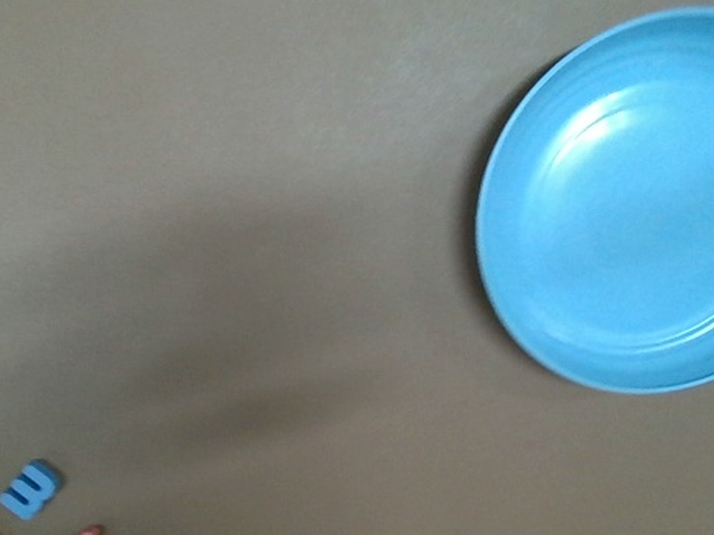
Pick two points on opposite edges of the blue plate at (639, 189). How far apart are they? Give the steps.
True size ≈ 19.4 cm
Edge pixels: (637, 19), (637, 392)
Apparent size = 392 − 19 = 373 px
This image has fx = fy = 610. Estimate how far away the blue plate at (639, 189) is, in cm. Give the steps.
Depth = focal length × true size ÷ apparent size = 610 × 19.4 ÷ 373 = 31.7 cm
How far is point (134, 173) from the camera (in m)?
0.34
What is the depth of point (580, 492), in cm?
38.4
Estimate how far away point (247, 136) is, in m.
0.33
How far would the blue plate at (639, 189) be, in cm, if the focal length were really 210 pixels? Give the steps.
Depth = focal length × true size ÷ apparent size = 210 × 19.4 ÷ 373 = 10.9 cm
